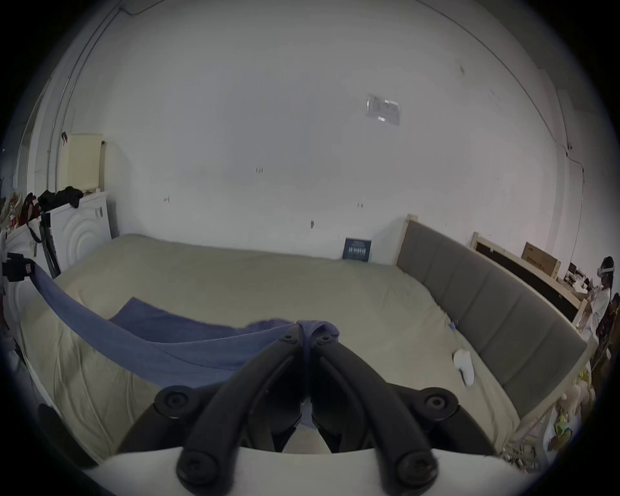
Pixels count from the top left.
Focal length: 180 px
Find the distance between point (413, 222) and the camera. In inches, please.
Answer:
The distance between the lens and point (413, 222) is 38.4 in.
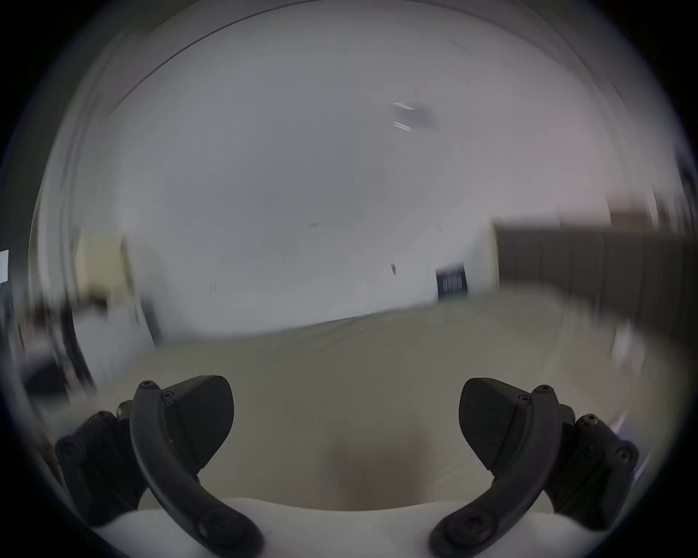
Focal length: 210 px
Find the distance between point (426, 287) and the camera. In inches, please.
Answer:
The distance between the lens and point (426, 287) is 39.6 in.
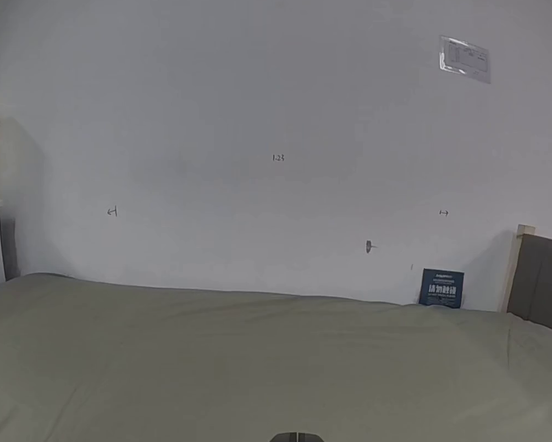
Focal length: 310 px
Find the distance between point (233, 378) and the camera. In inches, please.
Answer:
The distance between the lens and point (233, 378) is 19.5 in.
